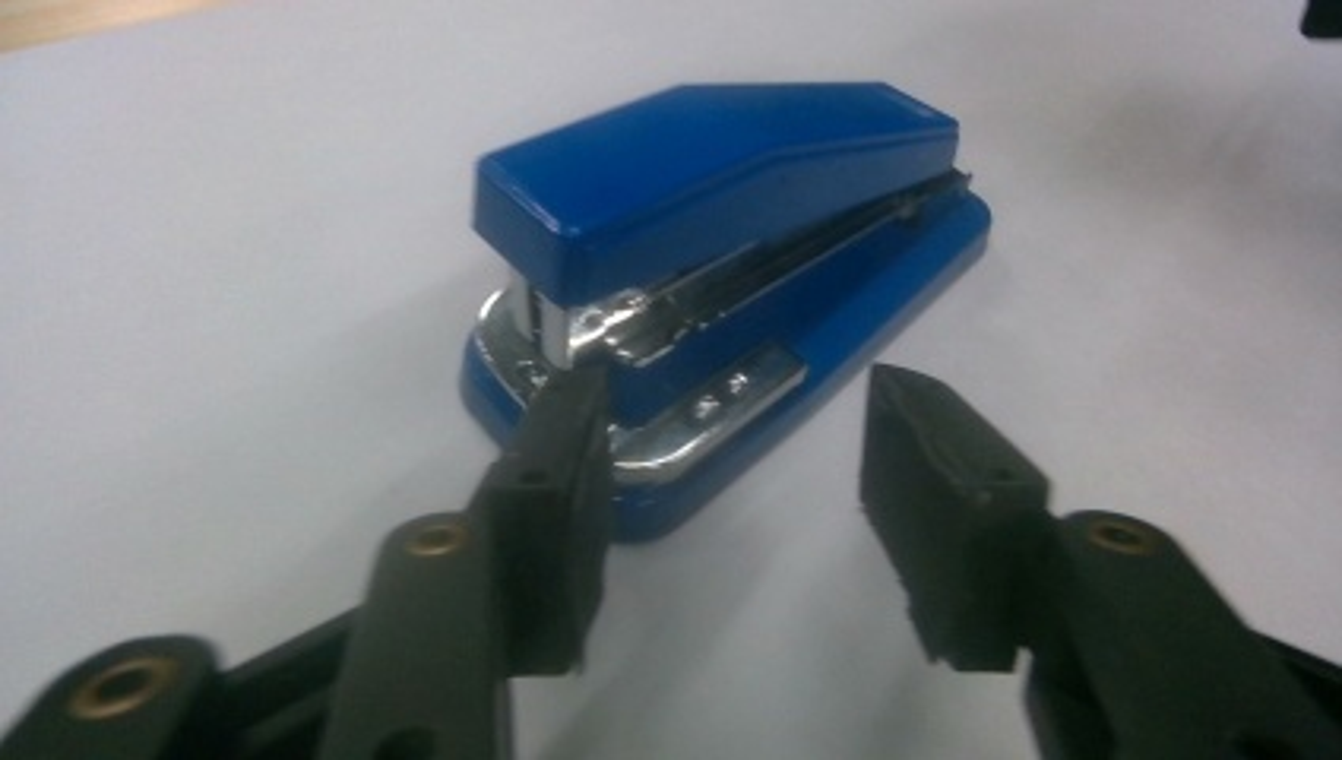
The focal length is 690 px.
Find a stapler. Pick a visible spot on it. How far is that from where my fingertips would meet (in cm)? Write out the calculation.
Where the fingertips would meet: at (730, 426), depth ~ 11.4 cm
Stapler: at (729, 226), depth ~ 11.0 cm
Ahead = object depth - fingertip depth = 11.0 - 11.4 = -0.4 cm
Right of the fingertips ~ 0.0 cm
Down from the fingertips ~ -3.2 cm
Straight-line distance = sqrt(ahead**2 + right**2 + down**2) = sqrt((-0.4)**2 + 0.0**2 + (-3.2)**2) = 3.2 cm
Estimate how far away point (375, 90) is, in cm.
20.7
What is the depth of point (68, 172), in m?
0.173
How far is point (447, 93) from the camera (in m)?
0.208
